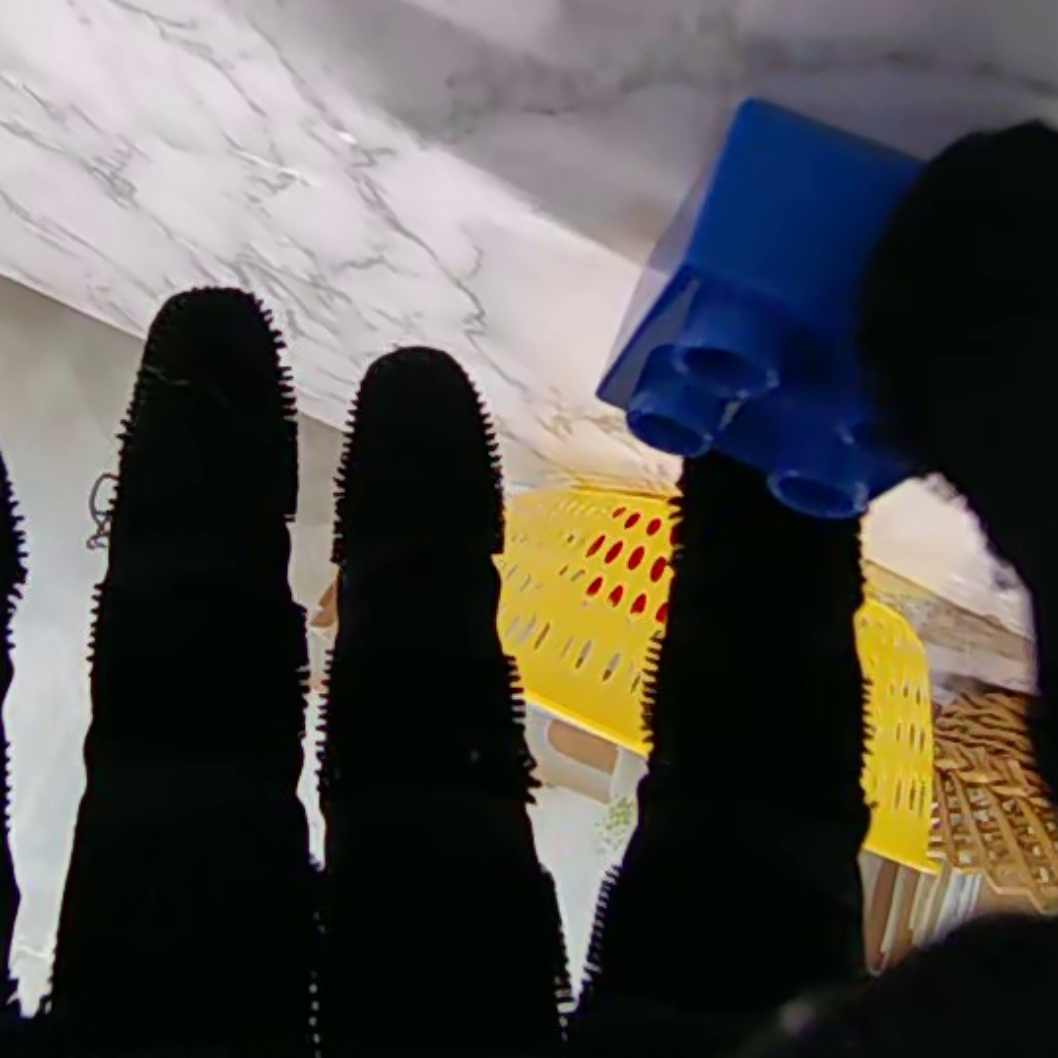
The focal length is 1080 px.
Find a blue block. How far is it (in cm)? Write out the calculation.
Location: (735, 379)
Endpoints: (742, 459), (867, 140)
Size in the image = √((867 − 742)² + (459 − 140)²) = 343 px
Physical size ≈ 2.9 cm
Distance from the camera = focal length × physical size / size in the image = 1080 × 2.9 / 343 = 9.1 cm
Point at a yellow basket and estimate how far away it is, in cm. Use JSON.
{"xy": [588, 532], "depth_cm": 32.6}
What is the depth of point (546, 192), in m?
0.14
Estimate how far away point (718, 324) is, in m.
0.09
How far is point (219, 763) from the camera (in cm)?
9.4
